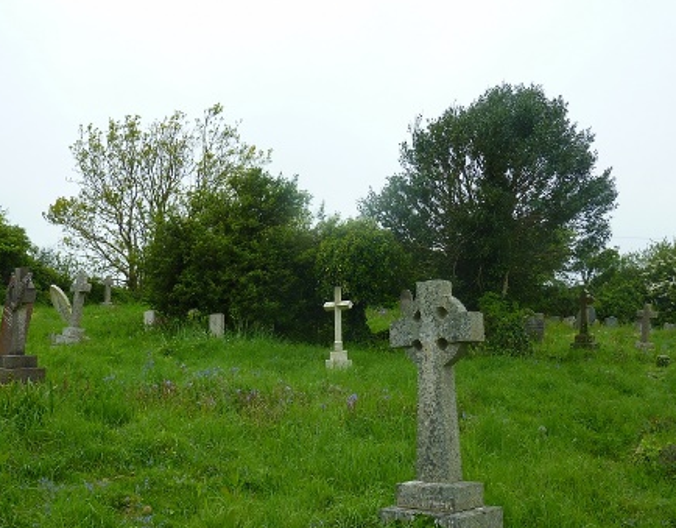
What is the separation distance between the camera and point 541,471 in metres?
7.49

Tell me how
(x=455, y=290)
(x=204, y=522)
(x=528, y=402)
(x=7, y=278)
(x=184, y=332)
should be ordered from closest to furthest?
1. (x=204, y=522)
2. (x=528, y=402)
3. (x=184, y=332)
4. (x=455, y=290)
5. (x=7, y=278)

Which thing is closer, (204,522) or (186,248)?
(204,522)

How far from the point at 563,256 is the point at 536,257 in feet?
5.63

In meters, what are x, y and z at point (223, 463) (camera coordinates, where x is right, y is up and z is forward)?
(-1.13, -1.96, 7.11)

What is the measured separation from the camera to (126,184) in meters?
30.3

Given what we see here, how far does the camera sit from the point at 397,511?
5.83m

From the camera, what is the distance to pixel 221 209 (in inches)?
783

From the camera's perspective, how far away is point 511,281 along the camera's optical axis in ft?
72.8

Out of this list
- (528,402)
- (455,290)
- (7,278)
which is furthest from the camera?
(7,278)

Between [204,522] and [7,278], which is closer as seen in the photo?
[204,522]

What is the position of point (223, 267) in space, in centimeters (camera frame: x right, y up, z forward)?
(-296, -8, 1887)

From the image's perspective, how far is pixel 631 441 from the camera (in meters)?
9.45

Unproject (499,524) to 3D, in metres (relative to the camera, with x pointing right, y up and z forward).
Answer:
(1.31, -2.11, 5.88)

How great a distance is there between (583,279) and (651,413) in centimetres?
3556

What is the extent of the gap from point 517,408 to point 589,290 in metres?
30.3

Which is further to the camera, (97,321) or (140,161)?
(140,161)

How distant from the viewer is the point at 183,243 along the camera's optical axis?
19.2 meters

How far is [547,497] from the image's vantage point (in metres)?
6.67

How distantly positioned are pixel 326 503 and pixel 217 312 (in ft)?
41.5

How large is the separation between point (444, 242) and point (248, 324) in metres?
6.62

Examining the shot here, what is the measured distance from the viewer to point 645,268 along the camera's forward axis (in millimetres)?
33639

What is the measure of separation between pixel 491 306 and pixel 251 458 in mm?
12063
